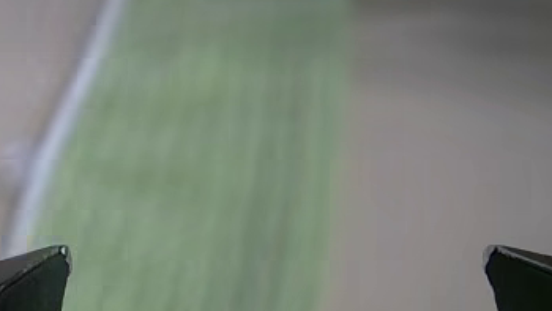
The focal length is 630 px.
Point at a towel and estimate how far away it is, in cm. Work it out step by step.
Location: (197, 171)
Opposite edges: (12, 236), (322, 274)
Size in the image = √((322 − 12)² + (274 − 236)²) = 312 px
Real size ≈ 11.1 cm
Depth = focal length × real size / size in the image = 630 × 11.1 / 312 = 22.4 cm
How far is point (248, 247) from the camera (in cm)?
22.0
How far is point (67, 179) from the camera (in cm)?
24.0
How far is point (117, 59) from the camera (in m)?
0.284
